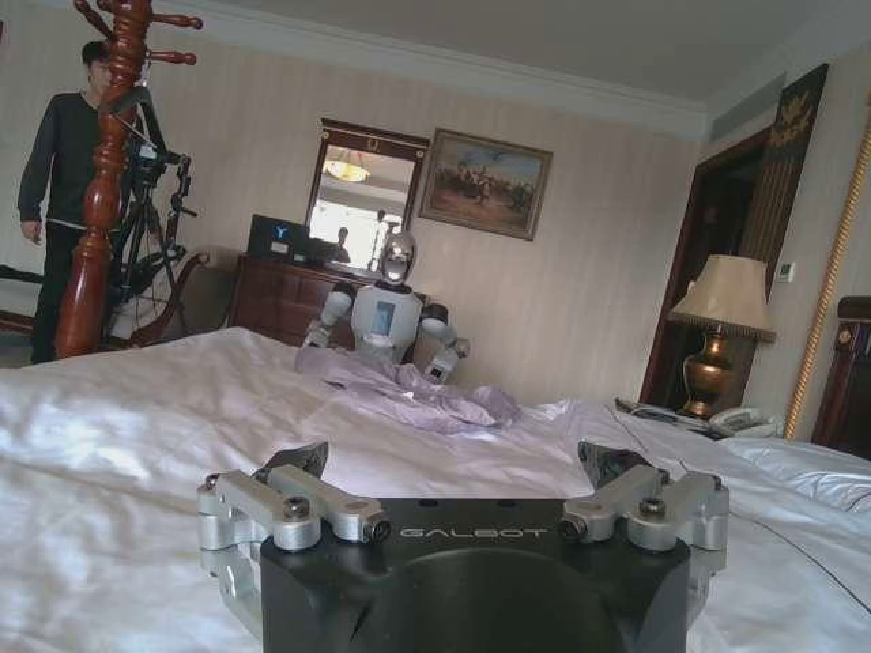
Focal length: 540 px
Q: What's the actual width across the gilt-framed painting?
A) 0.8 m B) 1.2 m
A: A) 0.8 m
Q: What's the camera depth reading for the dark wooden dresser at 276,295?
A) 3.2 m B) 6.4 m
A: A) 3.2 m
Q: Give me the depth of the pale fabric at 113,436.
A) 0.5 m B) 0.7 m
A: B) 0.7 m
Q: Who is nearer to the camera, the gilt-framed painting or the brass lamp at 724,302?
A) the brass lamp B) the gilt-framed painting
A: A) the brass lamp
